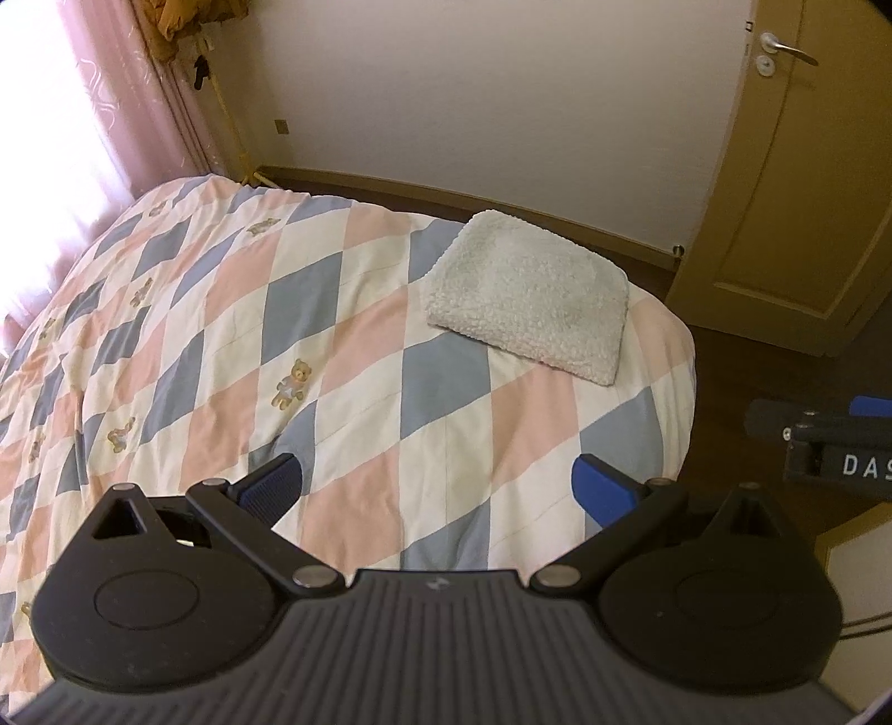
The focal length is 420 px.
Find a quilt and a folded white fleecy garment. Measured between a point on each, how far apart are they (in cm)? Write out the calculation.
Quilt: at (233, 334), depth: about 61.9 cm
Folded white fleecy garment: at (529, 304), depth: about 55.7 cm
Offset across the image: about 45.8 cm
Depth offset = 61.9 - 55.7 = 6.2 cm
Total distance = sqrt(offset across the image^2 + depth offset^2) = sqrt(45.8^2 + 6.2^2) = 46.2 cm
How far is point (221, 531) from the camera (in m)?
0.073
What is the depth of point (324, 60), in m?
1.385
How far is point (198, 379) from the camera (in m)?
0.598
